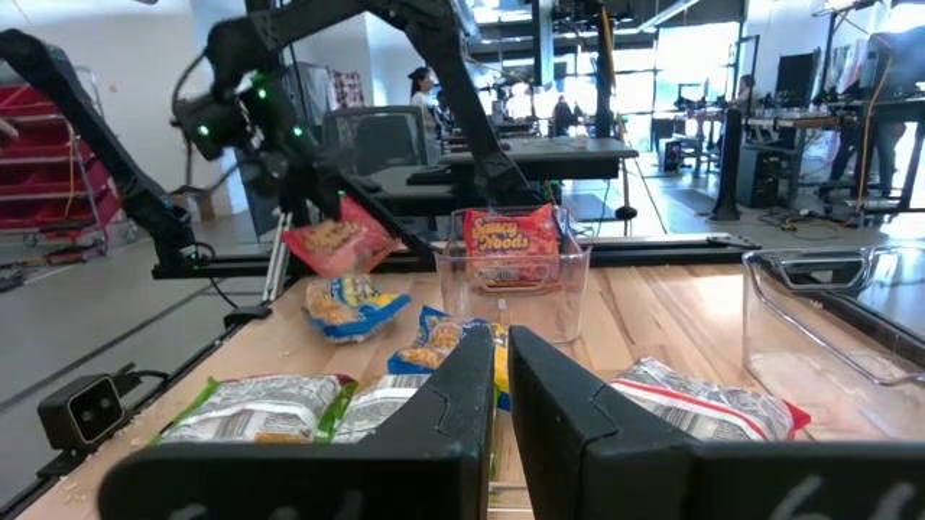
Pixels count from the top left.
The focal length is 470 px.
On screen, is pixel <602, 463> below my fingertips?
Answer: Yes
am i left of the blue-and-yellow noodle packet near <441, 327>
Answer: No
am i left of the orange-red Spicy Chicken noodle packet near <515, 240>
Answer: Yes
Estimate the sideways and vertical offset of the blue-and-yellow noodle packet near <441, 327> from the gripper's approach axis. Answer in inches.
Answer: 1.2 in left, then 6.6 in down
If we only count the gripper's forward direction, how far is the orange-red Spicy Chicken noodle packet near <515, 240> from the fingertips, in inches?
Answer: 16.4 in
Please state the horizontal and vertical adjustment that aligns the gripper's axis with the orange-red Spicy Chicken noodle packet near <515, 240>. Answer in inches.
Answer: 2.0 in right, then 4.2 in down
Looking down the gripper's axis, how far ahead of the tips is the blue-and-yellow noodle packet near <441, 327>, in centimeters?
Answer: 32.1 cm
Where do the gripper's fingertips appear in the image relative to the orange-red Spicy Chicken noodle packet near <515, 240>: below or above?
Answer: Below
